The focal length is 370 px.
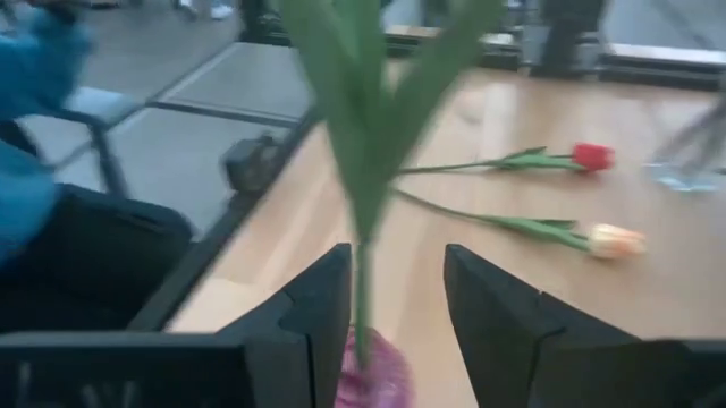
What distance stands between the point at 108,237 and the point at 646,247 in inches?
32.45

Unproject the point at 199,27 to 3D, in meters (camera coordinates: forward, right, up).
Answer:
(3.138, -1.400, 1.504)

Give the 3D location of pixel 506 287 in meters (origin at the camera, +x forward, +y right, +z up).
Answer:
(0.076, 0.030, -0.017)

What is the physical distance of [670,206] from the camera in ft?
1.327

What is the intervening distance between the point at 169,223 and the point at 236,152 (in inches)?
16.58

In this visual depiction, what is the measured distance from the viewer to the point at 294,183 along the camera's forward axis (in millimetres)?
445

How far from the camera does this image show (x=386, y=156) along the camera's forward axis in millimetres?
116

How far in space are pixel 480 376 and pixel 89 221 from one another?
824 mm

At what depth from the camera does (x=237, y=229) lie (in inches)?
15.52

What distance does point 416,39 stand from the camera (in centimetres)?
71.7

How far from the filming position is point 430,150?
0.489 metres

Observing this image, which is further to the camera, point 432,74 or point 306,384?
point 432,74

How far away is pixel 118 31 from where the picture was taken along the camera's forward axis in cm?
312.5

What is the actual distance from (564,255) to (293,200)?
291 mm

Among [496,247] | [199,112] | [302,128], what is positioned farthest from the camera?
[199,112]

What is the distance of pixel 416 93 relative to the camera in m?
0.107

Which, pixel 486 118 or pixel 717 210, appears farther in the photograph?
pixel 486 118
